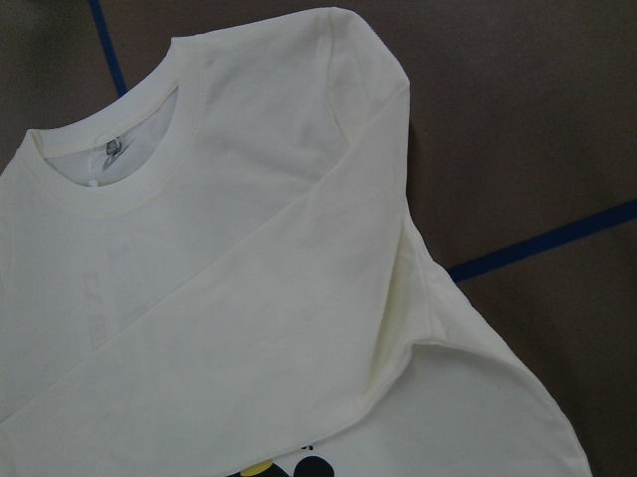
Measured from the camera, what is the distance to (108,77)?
0.383 m

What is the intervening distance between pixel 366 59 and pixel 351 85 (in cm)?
2.0

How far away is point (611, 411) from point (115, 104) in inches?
16.10

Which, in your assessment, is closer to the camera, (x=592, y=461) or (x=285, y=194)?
(x=592, y=461)

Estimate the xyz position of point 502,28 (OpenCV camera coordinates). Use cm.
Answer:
(10.9, -12.5, 27.5)

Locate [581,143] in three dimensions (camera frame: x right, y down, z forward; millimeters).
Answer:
(148, -53, 259)

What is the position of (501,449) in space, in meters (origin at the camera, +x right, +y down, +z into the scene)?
(0.107, 0.125, 0.270)

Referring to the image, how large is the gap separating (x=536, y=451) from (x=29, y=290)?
0.422 metres

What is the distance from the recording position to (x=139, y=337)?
36.7 cm

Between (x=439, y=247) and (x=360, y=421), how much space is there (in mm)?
124

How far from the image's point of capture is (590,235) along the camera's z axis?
0.257 metres

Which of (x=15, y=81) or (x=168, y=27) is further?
(x=15, y=81)

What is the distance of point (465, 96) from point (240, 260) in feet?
0.614

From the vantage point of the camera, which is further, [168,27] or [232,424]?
[168,27]

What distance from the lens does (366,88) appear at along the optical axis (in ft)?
0.981

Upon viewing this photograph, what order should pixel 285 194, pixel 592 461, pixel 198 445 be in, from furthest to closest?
1. pixel 198 445
2. pixel 285 194
3. pixel 592 461

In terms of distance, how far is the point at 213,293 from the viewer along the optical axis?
0.342 m

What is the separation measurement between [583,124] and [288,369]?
0.777ft

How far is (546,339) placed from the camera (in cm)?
26.5

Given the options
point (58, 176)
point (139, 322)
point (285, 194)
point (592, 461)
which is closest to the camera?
point (592, 461)

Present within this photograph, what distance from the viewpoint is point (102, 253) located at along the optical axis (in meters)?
0.384

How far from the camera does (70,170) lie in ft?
1.306

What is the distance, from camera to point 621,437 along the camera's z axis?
0.823ft
